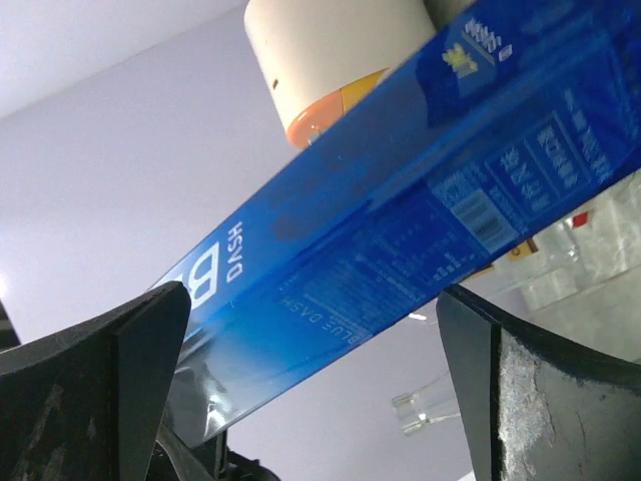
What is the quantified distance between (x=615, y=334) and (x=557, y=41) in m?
0.30

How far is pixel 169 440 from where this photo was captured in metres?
0.20

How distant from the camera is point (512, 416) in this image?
0.290 feet

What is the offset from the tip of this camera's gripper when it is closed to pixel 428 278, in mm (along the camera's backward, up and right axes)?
(-2, 5, 40)

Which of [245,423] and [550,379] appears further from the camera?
[245,423]

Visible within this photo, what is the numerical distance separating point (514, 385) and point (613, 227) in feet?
1.32

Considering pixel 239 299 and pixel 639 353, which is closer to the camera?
pixel 239 299

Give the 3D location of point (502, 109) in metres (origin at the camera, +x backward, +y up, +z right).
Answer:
(-0.120, 0.037, 0.051)

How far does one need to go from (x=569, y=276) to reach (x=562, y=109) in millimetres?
488

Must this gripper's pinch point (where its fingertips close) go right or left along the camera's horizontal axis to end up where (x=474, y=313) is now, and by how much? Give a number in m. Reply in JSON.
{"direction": "right", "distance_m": 0.042}

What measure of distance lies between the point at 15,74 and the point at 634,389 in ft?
2.98

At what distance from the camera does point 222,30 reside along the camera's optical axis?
0.79 meters

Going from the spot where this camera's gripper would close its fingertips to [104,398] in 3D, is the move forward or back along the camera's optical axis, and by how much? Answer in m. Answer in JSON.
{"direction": "back", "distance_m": 0.053}

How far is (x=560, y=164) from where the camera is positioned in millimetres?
129

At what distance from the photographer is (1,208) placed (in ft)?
2.67

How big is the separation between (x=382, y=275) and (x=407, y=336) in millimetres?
644

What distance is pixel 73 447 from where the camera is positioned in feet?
0.28

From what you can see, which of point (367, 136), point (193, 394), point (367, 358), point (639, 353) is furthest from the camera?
point (367, 358)

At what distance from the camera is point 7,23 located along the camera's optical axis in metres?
0.61

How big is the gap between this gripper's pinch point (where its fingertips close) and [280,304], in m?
0.02

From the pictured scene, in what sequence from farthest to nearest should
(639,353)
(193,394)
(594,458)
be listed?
1. (639,353)
2. (193,394)
3. (594,458)

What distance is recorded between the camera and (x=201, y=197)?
2.586 feet

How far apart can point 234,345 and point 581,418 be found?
13.2cm

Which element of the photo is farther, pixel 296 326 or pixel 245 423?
pixel 245 423

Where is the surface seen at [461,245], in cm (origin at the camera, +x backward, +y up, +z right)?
(-14.4, -0.1, 4.7)

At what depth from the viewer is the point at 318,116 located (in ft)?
1.80

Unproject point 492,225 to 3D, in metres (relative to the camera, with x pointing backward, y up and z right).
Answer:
(-0.140, 0.005, 0.056)
